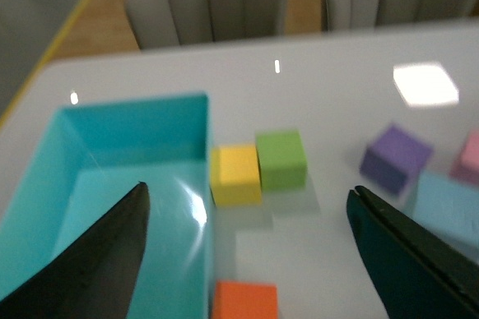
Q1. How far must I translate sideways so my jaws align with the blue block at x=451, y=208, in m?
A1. right 0.256

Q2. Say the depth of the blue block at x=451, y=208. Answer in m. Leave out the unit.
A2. 0.364

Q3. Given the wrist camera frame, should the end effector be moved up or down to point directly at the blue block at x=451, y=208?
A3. down

